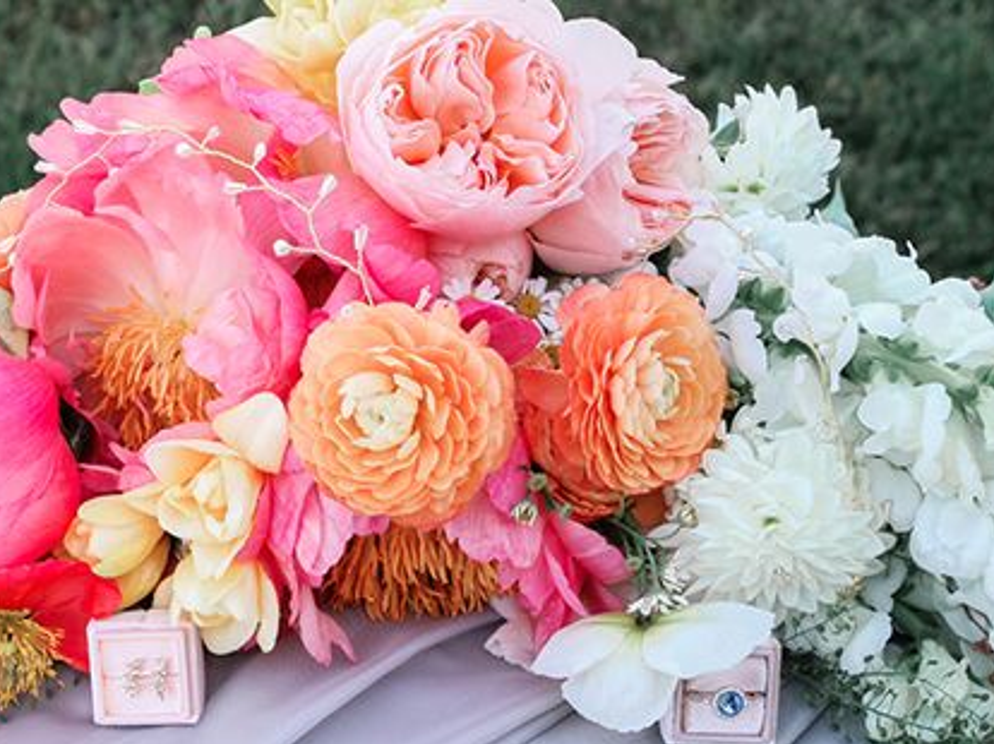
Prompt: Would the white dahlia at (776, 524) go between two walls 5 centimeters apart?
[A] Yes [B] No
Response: B

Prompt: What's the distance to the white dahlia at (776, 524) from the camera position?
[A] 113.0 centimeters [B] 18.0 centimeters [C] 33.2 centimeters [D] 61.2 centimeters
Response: A

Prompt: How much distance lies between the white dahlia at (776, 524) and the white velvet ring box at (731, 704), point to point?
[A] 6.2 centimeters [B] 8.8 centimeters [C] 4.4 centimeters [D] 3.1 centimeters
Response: B

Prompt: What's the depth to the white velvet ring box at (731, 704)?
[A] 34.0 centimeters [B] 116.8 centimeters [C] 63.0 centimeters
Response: B

